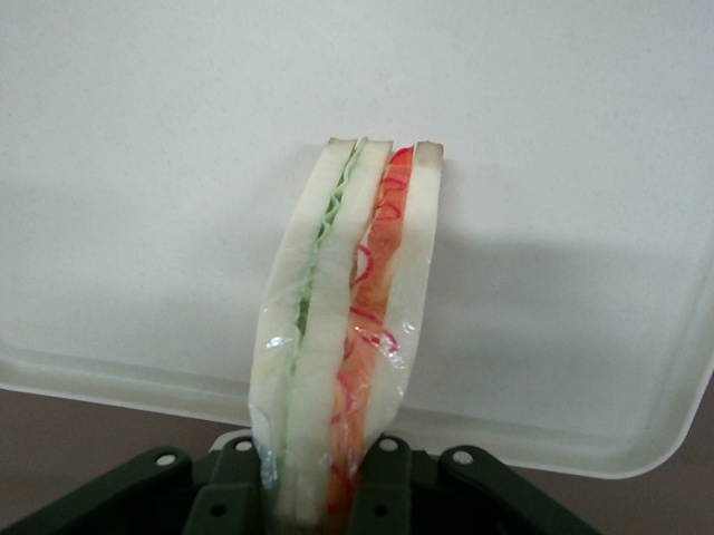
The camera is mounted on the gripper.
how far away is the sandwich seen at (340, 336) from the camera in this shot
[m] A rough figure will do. 0.11
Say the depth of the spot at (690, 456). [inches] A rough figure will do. 9
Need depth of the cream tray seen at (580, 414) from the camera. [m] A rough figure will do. 0.22
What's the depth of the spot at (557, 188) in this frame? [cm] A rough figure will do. 19
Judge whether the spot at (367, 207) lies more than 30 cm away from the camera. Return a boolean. False
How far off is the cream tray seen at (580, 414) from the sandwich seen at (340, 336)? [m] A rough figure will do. 0.17
